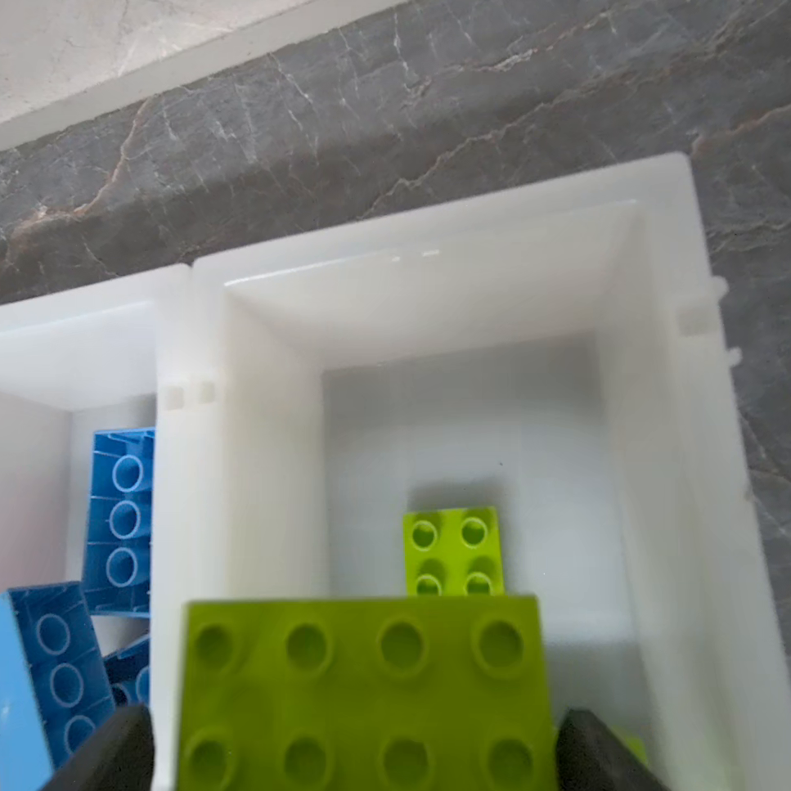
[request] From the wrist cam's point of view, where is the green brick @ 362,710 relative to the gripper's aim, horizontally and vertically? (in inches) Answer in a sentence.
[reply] Move 0.1 inches to the right and 0.4 inches up to align with the green brick @ 362,710.
